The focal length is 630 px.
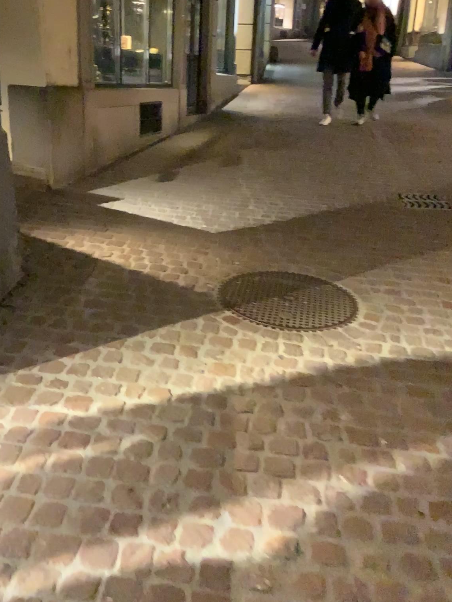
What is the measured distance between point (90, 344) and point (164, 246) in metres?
1.22

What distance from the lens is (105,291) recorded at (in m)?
3.09

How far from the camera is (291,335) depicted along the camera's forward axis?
111 inches

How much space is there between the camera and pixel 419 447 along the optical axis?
2142 mm

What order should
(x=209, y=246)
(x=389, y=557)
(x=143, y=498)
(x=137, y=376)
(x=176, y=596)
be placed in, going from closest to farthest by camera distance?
1. (x=176, y=596)
2. (x=389, y=557)
3. (x=143, y=498)
4. (x=137, y=376)
5. (x=209, y=246)

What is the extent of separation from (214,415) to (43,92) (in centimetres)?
337

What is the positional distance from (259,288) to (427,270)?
105cm

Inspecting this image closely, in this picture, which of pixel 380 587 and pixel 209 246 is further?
pixel 209 246

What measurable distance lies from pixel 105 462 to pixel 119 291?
4.16 feet

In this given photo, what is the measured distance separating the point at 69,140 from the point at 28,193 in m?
0.64

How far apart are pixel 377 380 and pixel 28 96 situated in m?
3.49

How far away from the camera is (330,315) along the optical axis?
3.03m

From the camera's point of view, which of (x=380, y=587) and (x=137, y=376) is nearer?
(x=380, y=587)

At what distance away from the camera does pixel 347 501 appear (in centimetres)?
188

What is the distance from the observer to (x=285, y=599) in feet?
5.09

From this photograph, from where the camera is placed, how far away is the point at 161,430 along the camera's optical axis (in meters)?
2.14

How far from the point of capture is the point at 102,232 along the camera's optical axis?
3.87 meters

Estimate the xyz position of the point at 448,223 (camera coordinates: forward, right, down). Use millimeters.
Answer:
(4460, 1561, -547)

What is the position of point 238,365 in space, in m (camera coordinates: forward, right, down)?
(2.56, 0.05, 0.26)

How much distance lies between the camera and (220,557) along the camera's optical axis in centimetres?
165

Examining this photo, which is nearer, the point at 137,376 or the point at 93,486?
the point at 93,486

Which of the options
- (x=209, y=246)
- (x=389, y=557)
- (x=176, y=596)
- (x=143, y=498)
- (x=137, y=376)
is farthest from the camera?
(x=209, y=246)

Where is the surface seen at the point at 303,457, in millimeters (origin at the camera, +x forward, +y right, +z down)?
(2059, 251, 506)
